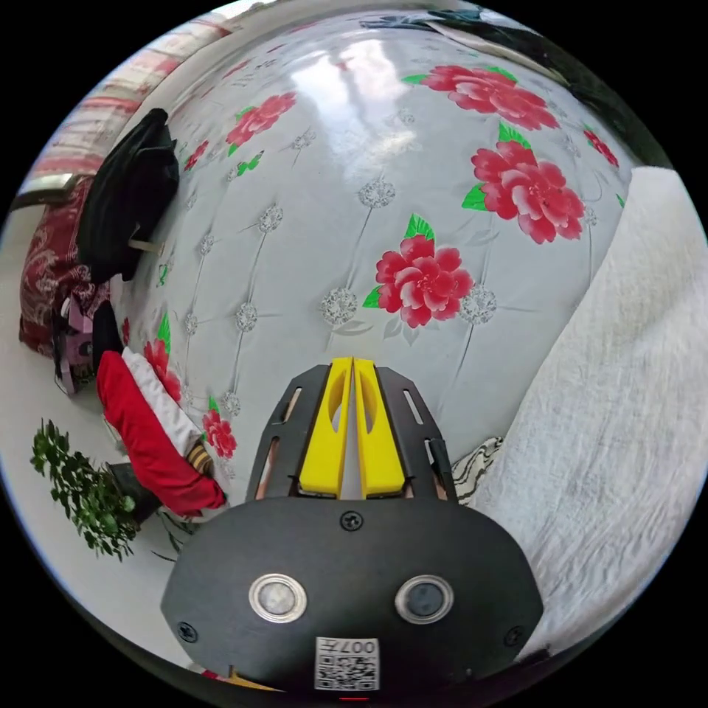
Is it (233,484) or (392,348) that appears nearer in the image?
(392,348)

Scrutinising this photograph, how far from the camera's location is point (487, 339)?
0.188 meters

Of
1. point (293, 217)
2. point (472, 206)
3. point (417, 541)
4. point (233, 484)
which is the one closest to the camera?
point (417, 541)

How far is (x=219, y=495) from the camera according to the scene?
327mm

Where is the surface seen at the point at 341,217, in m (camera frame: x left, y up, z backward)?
(0.018, 0.168, -0.212)

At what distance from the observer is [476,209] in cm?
17.1

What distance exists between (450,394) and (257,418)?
0.265 m

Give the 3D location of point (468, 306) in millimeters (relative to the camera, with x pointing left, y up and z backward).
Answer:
(-115, 55, -191)

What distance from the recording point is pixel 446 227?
0.607ft

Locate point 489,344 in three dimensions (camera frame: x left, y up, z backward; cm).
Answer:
(-13.8, 1.6, -18.8)

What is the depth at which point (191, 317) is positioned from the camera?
30.1 centimetres

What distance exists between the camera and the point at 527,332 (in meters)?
0.175

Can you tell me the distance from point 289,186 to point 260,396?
0.995ft

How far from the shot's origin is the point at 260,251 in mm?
246

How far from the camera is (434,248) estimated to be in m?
0.192

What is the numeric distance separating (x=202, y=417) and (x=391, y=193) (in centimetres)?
47.5

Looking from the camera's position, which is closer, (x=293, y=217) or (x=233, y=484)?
(x=293, y=217)

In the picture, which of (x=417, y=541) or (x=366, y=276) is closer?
(x=417, y=541)

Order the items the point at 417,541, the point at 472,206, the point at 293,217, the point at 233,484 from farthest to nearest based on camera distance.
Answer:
the point at 233,484 > the point at 293,217 > the point at 472,206 > the point at 417,541

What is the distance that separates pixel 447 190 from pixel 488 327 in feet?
0.534

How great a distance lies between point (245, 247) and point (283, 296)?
0.108 meters

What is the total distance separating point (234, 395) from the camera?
29.3cm

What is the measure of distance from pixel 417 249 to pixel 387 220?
4.9 centimetres
